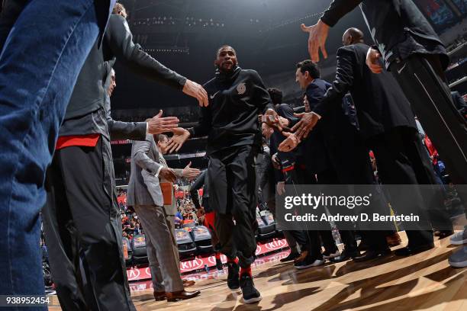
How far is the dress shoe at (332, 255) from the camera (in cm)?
382.6
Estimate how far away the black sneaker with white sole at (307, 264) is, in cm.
356.0
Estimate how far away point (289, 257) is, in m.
4.938
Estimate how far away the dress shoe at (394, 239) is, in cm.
341.8
